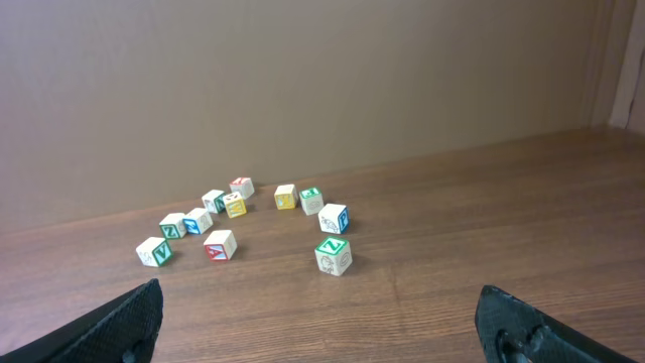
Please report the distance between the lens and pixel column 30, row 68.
Depth: 54.7 centimeters.
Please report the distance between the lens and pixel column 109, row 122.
Depth: 59.2 centimeters.
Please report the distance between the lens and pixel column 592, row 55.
Depth: 56.2 centimeters.
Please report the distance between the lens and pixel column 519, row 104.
Depth: 59.7 centimeters.
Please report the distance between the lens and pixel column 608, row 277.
Depth: 30.8 centimeters.
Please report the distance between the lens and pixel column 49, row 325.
Depth: 39.0 centimeters.
